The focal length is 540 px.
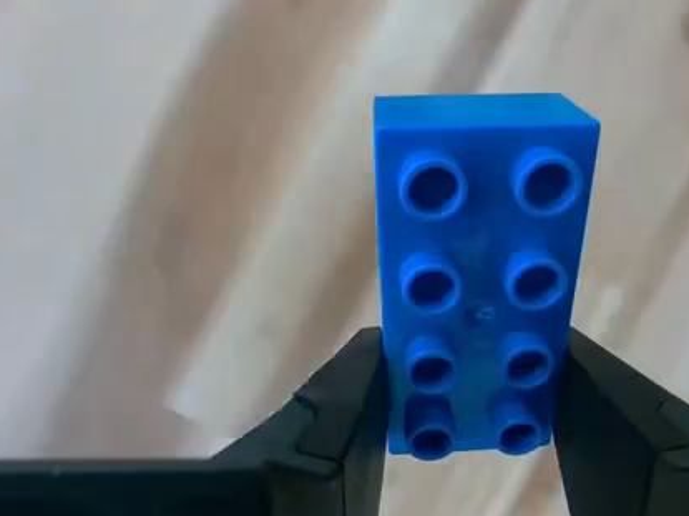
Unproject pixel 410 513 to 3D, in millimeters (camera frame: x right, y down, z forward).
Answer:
(25, 97, 201)

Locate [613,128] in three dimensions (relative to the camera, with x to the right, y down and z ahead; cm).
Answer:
(10.1, -4.9, 19.0)

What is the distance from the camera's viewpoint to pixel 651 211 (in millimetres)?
193

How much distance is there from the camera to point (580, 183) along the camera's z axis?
0.245 ft

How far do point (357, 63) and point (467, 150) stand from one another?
12.3 cm

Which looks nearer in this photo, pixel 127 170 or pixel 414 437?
pixel 414 437

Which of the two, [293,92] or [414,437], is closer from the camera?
[414,437]

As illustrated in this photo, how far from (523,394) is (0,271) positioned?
6.82 inches

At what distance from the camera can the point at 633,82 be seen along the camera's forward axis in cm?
18.8

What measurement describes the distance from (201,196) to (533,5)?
13.4cm

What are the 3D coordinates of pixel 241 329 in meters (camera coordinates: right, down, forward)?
(-0.035, 0.025, 0.193)

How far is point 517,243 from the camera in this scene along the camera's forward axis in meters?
0.080

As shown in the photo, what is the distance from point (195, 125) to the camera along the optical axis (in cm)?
18.7

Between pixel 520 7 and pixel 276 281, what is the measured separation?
13.0cm

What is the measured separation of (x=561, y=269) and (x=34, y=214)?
17.2cm

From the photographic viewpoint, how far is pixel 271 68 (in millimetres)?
186

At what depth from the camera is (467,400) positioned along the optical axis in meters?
0.093

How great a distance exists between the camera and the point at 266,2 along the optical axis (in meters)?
0.184

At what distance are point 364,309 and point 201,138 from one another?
8.0 cm

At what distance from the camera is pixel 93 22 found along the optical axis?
18.3 centimetres
